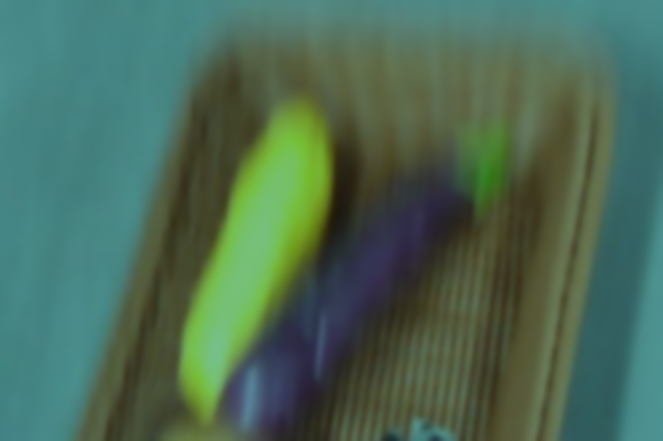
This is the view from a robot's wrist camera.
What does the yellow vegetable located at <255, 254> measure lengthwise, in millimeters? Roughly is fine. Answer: Approximately 150 mm.
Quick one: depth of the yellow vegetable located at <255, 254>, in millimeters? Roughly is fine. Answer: Approximately 367 mm.
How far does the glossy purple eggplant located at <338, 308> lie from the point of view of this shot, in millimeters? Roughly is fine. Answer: Approximately 337 mm.
